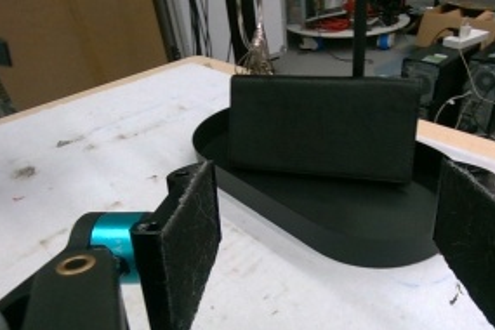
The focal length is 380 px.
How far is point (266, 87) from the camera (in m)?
0.372
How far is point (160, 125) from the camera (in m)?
0.502
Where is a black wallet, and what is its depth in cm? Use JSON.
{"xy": [329, 125], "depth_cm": 36.0}
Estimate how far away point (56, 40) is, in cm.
156.3
